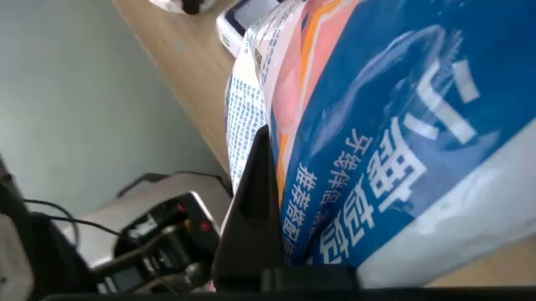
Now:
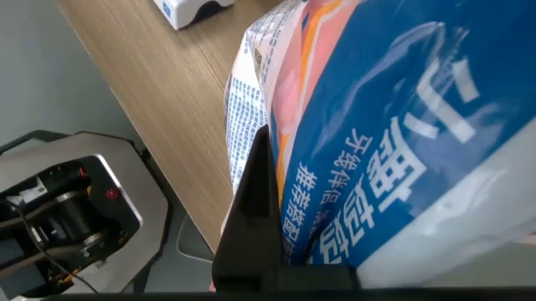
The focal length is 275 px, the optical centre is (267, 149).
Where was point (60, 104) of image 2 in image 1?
[161, 149]
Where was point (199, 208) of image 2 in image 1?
hidden
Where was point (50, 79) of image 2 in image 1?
[153, 130]
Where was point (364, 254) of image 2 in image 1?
on the gripper
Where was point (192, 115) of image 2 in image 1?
hidden
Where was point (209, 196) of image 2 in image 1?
hidden
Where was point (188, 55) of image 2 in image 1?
hidden
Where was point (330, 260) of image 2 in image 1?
on the gripper
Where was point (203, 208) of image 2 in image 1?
hidden
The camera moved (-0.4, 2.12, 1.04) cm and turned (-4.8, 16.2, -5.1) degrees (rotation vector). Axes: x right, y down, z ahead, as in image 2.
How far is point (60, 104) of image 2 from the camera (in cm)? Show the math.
In image 1: (161, 149)
Lens distortion: small
Without the rotation = (161, 149) rotated by (4.8, -16.2, 5.1) degrees = (58, 109)
Shift in y = 109 − 104 = 5 px, too small to triangulate
Estimated depth ≈ 103.6 cm
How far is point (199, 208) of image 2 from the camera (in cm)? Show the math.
In image 1: hidden, so can't triangulate
Estimated depth ≈ 36.5 cm
